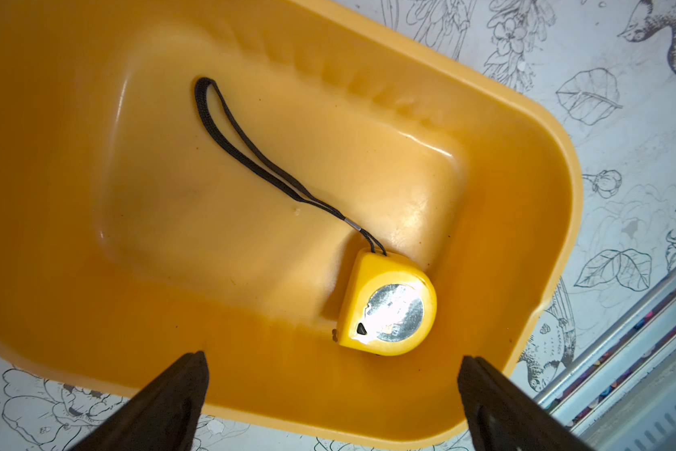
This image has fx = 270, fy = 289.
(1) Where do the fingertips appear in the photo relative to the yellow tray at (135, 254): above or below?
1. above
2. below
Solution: 2
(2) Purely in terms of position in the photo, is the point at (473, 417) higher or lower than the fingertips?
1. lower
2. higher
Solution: 1
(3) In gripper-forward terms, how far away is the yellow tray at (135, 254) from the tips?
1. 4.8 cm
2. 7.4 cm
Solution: 2
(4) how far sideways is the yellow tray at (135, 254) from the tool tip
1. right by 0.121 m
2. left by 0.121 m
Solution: 2
